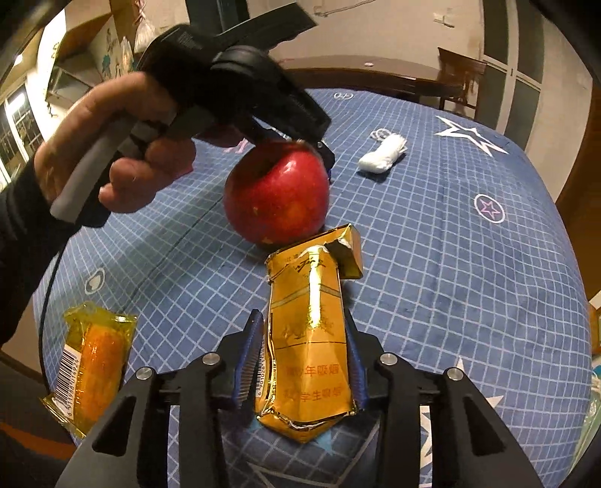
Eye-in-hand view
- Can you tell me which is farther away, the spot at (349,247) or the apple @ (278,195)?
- the apple @ (278,195)
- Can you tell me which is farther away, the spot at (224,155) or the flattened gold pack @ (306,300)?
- the spot at (224,155)
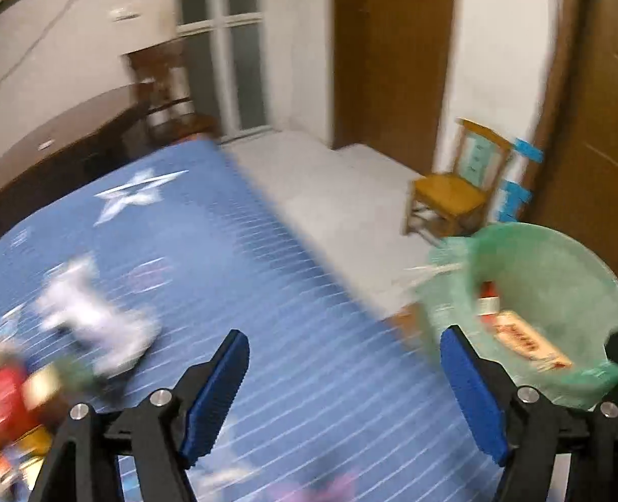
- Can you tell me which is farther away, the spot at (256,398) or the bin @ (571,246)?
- the bin @ (571,246)
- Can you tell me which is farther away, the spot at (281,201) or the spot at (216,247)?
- the spot at (281,201)
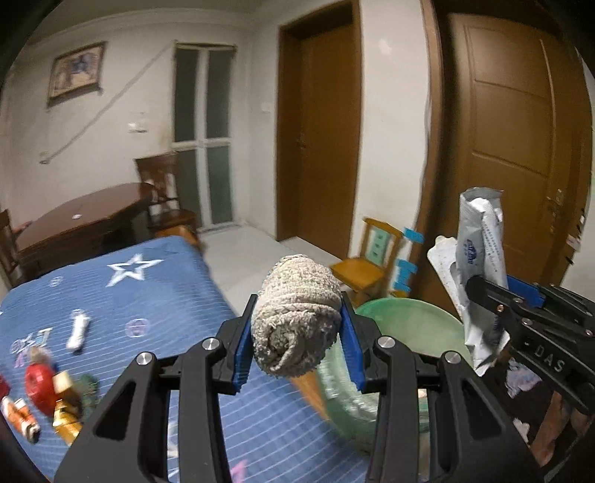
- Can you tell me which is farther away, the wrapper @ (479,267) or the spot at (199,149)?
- the spot at (199,149)
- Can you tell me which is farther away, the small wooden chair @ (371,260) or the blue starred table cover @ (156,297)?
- the small wooden chair
